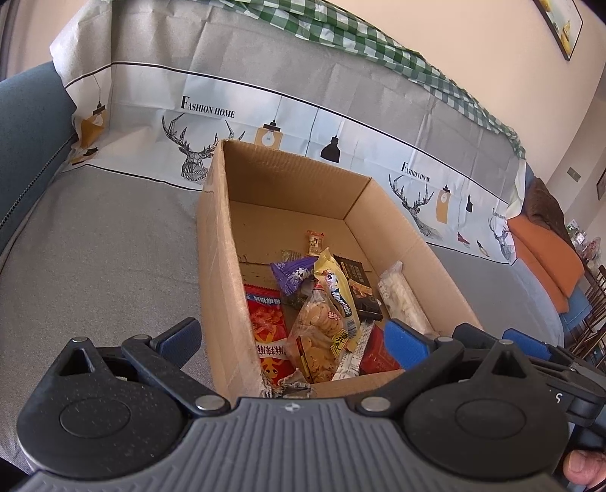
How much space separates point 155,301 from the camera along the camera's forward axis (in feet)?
0.960

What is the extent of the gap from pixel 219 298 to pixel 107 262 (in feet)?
0.604

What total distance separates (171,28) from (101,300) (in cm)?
55.3

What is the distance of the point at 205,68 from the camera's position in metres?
0.491

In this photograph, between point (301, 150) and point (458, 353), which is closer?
point (458, 353)

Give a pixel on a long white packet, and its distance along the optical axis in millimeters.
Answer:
(400, 299), 369 millimeters

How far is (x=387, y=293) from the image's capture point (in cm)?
39.5

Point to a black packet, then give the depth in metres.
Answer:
(358, 284), 0.382 metres

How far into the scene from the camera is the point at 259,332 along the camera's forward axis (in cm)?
27.3

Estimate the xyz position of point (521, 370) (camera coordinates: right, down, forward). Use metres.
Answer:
(0.075, 0.039, 0.064)

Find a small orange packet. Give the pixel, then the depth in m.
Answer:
(315, 242), 0.435 m

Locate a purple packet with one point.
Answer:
[292,274]

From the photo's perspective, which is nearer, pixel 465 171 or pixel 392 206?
pixel 392 206

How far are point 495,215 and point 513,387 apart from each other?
4.297 feet

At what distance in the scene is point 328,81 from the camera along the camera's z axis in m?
0.593

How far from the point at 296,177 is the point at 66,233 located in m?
0.367

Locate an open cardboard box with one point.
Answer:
(220,265)

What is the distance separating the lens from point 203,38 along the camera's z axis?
1.469ft

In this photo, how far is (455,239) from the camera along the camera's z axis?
844 mm

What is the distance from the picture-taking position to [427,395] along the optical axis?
59 millimetres

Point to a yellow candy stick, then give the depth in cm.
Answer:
(337, 295), 28.4 cm

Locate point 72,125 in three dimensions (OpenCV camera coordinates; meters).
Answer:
(-0.425, -0.246, 0.365)

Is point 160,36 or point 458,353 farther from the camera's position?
point 160,36
